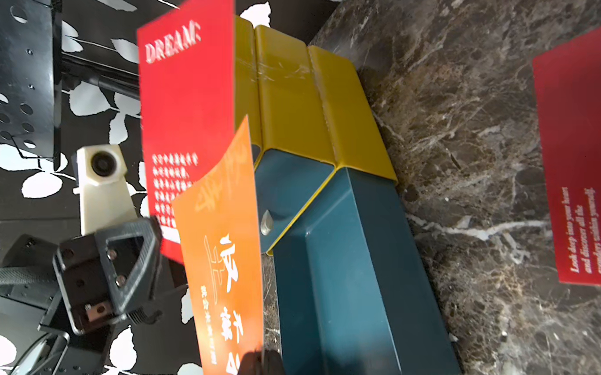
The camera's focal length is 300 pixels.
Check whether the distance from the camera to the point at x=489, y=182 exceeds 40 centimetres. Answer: No
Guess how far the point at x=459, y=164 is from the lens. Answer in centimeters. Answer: Around 26.9 centimetres
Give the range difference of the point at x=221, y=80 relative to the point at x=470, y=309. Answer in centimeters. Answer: Around -9.5 centimetres
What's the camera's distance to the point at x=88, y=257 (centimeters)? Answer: Around 20.1 centimetres
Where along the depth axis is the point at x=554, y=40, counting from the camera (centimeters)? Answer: Around 22.6 centimetres
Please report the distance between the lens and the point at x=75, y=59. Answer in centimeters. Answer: Around 71.4 centimetres
